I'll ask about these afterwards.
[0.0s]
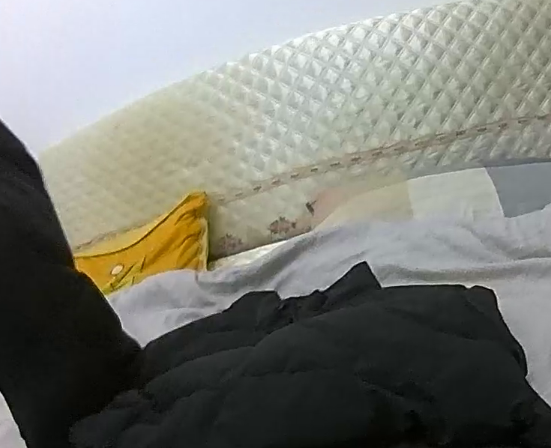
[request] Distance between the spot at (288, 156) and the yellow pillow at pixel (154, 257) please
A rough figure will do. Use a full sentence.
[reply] In the real scene, the spot at (288, 156) and the yellow pillow at pixel (154, 257) are separated by 415 mm, point to point.
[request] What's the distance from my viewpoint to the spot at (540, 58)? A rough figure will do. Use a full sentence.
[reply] By my estimate, the spot at (540, 58) is 949 mm from the camera.
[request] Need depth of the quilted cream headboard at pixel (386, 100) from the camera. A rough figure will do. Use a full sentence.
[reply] The distance from the camera to the quilted cream headboard at pixel (386, 100) is 1083 mm.
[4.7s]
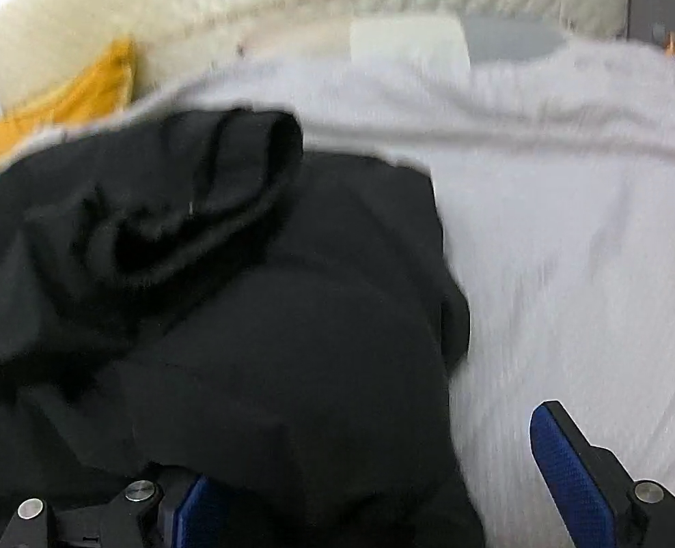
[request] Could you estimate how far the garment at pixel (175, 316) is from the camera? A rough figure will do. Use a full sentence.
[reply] The range from the camera to the garment at pixel (175, 316) is 118 mm.
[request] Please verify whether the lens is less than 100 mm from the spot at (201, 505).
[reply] Yes.
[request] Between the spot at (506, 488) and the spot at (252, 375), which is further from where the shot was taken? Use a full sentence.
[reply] In this photo, of the spot at (252, 375) and the spot at (506, 488), the more distant one is the spot at (506, 488).
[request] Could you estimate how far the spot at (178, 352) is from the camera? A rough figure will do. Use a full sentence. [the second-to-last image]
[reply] The distance between the lens and the spot at (178, 352) is 556 mm.
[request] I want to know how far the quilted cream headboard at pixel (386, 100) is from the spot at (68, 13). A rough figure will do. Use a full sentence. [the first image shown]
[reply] A string stretched from the quilted cream headboard at pixel (386, 100) to the spot at (68, 13) would measure 1075 mm.
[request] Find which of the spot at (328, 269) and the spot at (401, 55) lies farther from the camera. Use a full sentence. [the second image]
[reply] Of the spot at (328, 269) and the spot at (401, 55), the one sitting further away is the spot at (401, 55).
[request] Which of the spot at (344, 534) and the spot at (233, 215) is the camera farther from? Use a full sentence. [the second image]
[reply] Checking the spot at (344, 534) against the spot at (233, 215), the farther from the camera turns out to be the spot at (233, 215).
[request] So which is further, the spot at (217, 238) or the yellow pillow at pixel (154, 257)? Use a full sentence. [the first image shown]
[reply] Of the spot at (217, 238) and the yellow pillow at pixel (154, 257), the one sitting further away is the spot at (217, 238).
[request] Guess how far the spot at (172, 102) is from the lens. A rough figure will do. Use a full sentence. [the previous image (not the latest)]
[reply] Relative to the camera, the spot at (172, 102) sits at a depth of 1224 mm.
